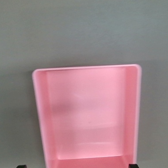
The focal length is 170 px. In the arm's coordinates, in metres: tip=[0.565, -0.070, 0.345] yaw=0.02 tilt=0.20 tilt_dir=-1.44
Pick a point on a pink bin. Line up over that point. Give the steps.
Pink bin: at (87, 73)
Spot straight below the gripper: (81, 88)
Gap right in the picture ≈ 0.019 m
Gap up in the picture ≈ 0.044 m
Picture right, in the arm's axes = (cos(yaw), sin(yaw)) = (cos(0.02), sin(0.02)) = (1.000, 0.020)
Picture up, in the arm's axes = (-sin(yaw), cos(yaw)) = (-0.020, 1.000)
Move = gap right × picture right + gap up × picture up = 0.019 × (1.000, 0.020) + 0.044 × (-0.020, 1.000) = (0.018, 0.044) m
Target = tip + move = (0.565, -0.070) + (0.018, 0.044) = (0.583, -0.026) m
Distance to move = √(0.018² + 0.044²) = 0.048 m
Lined up already (within 0.02 m)? 0.048 ≥ 0.02, so no
